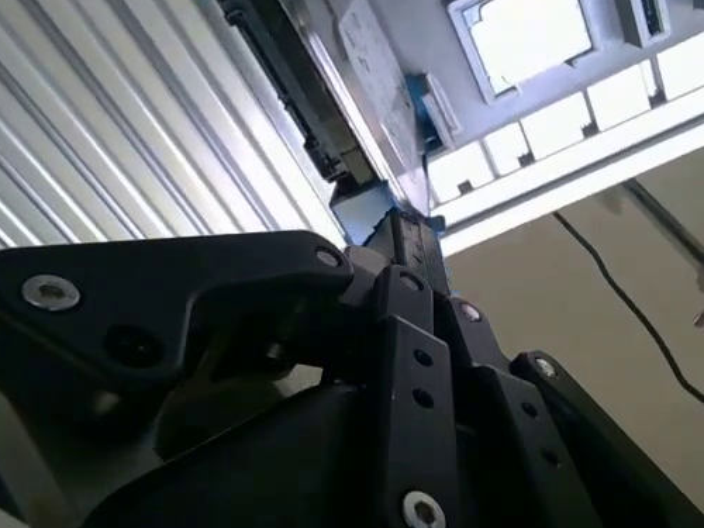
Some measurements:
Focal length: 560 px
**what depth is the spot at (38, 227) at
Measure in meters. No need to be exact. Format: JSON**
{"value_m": 0.38}

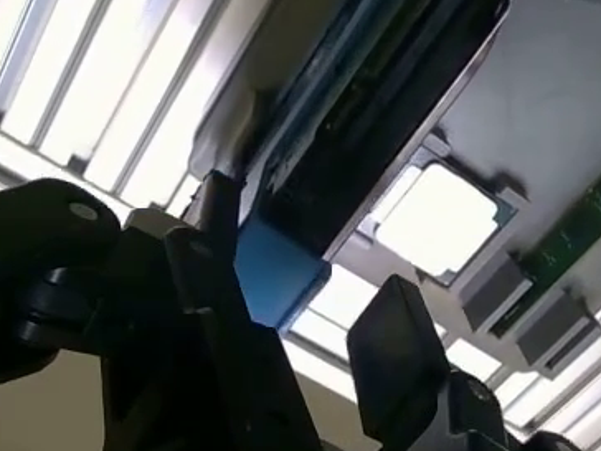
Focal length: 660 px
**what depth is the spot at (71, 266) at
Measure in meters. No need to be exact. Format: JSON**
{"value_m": 0.10}

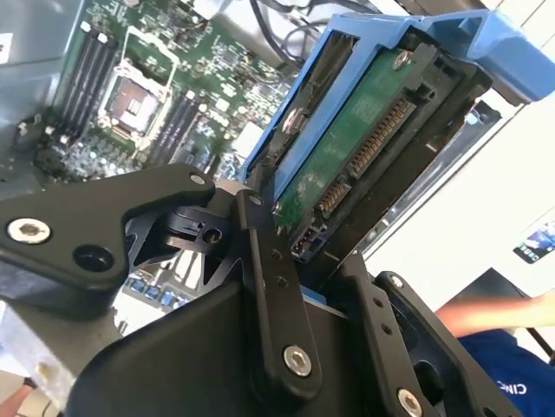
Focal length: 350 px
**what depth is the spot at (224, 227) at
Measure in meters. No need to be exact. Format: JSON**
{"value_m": 0.11}

